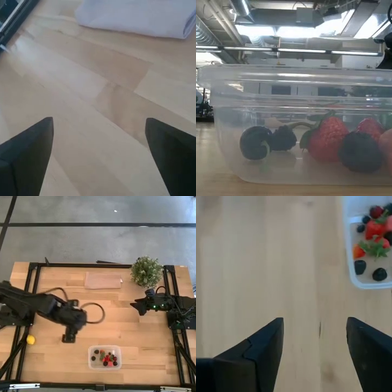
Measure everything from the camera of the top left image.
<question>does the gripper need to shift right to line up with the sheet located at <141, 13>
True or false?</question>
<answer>true</answer>
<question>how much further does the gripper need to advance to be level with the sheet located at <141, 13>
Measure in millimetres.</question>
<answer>210</answer>
